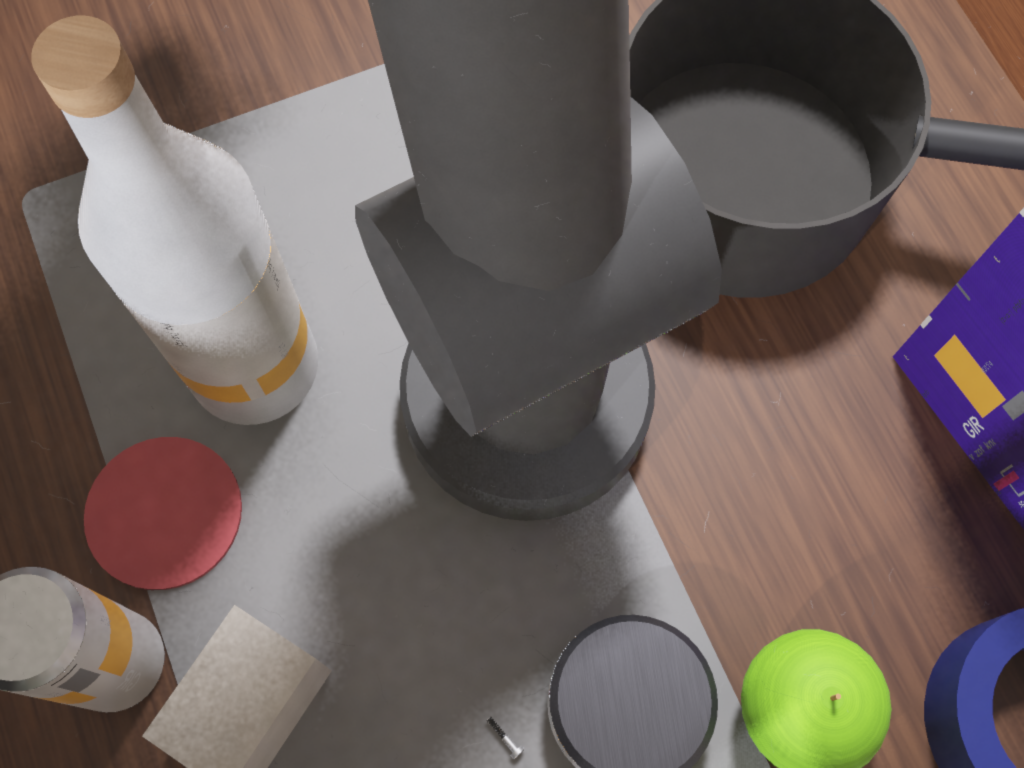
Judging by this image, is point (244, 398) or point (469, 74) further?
point (244, 398)

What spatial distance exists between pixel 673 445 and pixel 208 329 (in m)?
0.273

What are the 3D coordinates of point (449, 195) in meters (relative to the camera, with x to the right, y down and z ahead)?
(-0.022, -0.066, 0.410)

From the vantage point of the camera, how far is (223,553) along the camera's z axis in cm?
64.2

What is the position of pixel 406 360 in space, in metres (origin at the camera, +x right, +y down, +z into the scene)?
(-0.058, -0.013, 0.649)

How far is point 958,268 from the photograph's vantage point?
709 mm

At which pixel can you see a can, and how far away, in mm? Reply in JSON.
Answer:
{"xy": [632, 696], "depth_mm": 588}

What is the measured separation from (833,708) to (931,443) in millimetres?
188

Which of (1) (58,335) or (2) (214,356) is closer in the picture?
(2) (214,356)

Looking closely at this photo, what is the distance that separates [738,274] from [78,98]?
390mm

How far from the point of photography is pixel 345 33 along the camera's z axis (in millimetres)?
762

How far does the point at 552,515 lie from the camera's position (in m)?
0.644

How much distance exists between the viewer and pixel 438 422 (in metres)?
0.635

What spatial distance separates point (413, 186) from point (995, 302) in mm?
295

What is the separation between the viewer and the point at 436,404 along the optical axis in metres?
0.639

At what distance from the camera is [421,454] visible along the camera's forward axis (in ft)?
2.078

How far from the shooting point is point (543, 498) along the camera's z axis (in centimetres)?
62.2

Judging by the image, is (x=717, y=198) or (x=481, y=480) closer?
(x=481, y=480)
